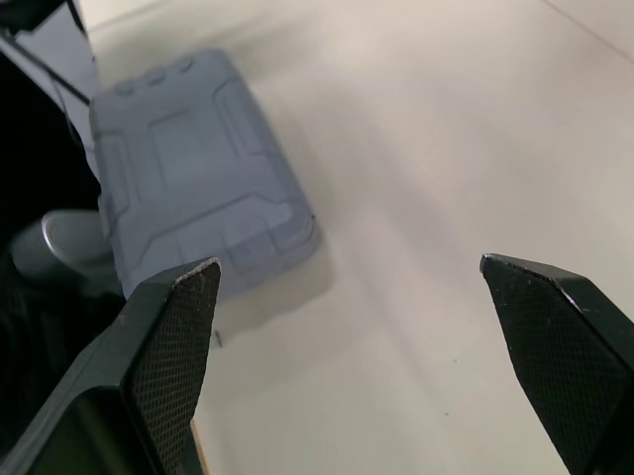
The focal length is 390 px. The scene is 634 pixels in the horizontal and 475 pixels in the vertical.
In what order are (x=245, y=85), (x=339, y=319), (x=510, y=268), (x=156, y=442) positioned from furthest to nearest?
1. (x=245, y=85)
2. (x=339, y=319)
3. (x=510, y=268)
4. (x=156, y=442)

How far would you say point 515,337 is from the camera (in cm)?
8.6

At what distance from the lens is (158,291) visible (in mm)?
71

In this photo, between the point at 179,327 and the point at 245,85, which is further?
the point at 245,85

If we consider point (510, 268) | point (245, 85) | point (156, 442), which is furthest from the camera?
point (245, 85)

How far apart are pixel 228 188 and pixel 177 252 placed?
0.05 m

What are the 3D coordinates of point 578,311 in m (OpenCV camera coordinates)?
(0.044, 0.013, 0.066)

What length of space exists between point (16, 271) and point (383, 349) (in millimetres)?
271

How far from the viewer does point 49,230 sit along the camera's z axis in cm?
28.3

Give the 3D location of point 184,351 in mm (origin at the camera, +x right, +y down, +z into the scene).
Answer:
(-25, 22, 74)

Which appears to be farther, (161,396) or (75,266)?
(75,266)

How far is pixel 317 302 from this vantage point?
0.748 ft

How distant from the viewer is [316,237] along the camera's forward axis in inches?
9.47

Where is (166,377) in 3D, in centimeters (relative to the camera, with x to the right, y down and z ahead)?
(-2.6, 2.4, 6.5)

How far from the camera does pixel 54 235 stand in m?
0.28

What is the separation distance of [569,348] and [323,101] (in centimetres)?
26.9

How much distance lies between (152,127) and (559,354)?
27.7 cm

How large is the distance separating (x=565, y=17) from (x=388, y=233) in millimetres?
245

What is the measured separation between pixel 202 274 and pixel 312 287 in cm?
14.8

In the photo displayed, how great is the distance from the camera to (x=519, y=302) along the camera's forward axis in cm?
8.3

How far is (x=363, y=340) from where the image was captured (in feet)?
0.71

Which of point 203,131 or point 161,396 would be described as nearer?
point 161,396

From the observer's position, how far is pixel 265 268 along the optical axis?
0.748 ft
